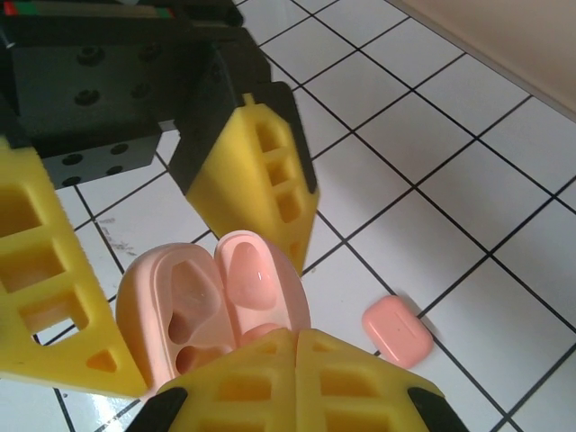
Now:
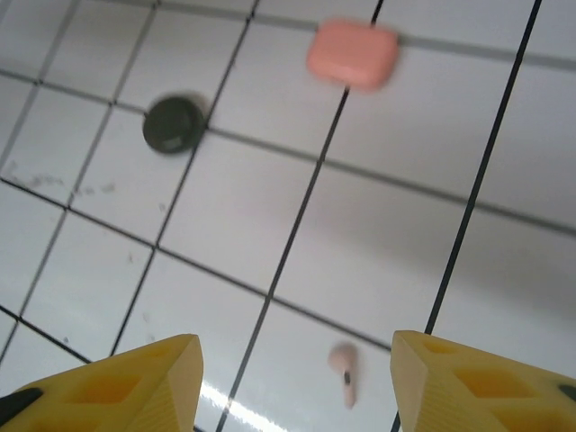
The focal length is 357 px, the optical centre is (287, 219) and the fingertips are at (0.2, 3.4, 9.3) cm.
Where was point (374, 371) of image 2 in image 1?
out of view
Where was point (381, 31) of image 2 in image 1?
[423, 326]
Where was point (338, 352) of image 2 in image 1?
out of view
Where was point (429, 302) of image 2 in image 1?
out of view
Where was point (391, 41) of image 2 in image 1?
[426, 346]
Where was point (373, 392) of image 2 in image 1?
out of view
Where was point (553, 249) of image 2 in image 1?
out of view
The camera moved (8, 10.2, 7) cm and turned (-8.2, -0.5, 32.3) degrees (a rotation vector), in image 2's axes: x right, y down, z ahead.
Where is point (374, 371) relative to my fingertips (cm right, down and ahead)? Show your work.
Match in image 1: out of view, so can't triangulate
Estimated depth ≈ 21.3 cm
Right of the camera = (x − centre x) × depth ÷ focal length = (374 − 287) × 21.3 ÷ 357 = 5.2 cm
Down from the camera = (y − centre y) × depth ÷ focal length = (371 − 219) × 21.3 ÷ 357 = 9.1 cm
From the fingertips = (right, down, depth) − fingertips = (5.2, 9.1, 21.3) − (0.2, 3.4, 9.3) = (5.0, 5.7, 12.0) cm
Between the fingers? no
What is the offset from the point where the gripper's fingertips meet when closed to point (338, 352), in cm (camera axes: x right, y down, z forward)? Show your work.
Match in image 1: out of view, so can't triangulate
Estimated depth ≈ 22.1 cm
Right of the camera = (x − centre x) × depth ÷ focal length = (338 − 287) × 22.1 ÷ 357 = 3.2 cm
Down from the camera = (y − centre y) × depth ÷ focal length = (352 − 219) × 22.1 ÷ 357 = 8.2 cm
From the fingertips = (right, down, depth) − fingertips = (3.2, 8.2, 22.1) − (0.2, 3.4, 9.3) = (3.0, 4.8, 12.8) cm
Between the fingers? no
